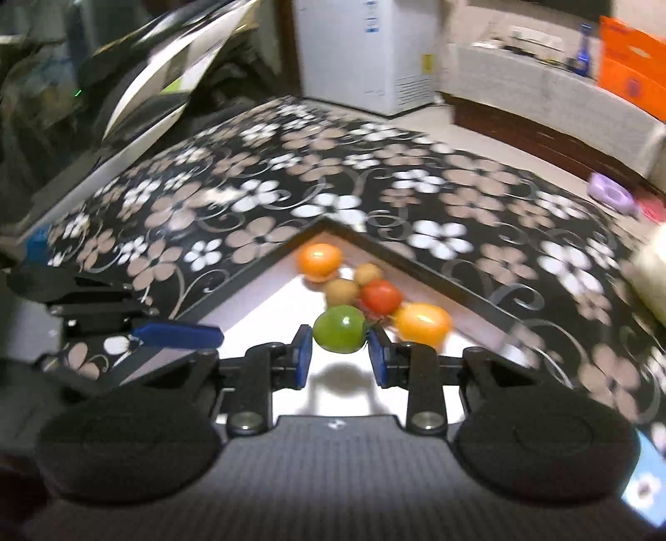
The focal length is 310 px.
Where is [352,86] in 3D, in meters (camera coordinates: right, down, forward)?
(0.088, -1.062, 1.738)

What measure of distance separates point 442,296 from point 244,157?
37.5cm

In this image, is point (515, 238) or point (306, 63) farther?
point (306, 63)

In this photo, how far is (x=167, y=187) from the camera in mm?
409

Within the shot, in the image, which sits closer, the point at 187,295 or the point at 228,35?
the point at 187,295

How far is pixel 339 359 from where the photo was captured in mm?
205

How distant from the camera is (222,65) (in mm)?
980

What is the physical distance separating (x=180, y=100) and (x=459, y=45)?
138.8cm

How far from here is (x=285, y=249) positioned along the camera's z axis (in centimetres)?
23.9

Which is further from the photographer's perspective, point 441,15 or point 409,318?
point 441,15

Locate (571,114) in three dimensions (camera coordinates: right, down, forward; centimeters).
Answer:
(111.6, -67.9, 104.9)

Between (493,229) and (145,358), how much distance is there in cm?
33.2

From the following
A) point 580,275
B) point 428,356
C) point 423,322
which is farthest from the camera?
point 580,275

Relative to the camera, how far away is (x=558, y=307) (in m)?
0.22

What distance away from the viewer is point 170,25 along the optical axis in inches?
28.23

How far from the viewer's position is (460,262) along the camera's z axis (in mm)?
265

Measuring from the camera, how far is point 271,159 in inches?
17.10

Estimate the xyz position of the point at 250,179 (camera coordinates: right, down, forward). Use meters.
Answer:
(-0.118, -0.102, 0.395)

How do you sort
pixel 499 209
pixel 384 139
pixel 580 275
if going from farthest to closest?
pixel 384 139 → pixel 499 209 → pixel 580 275

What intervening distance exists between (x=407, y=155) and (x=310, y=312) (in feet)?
0.94

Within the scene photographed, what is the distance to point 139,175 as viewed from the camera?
45.7 centimetres

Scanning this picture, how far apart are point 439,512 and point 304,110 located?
2.158 feet

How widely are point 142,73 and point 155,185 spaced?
0.69 m
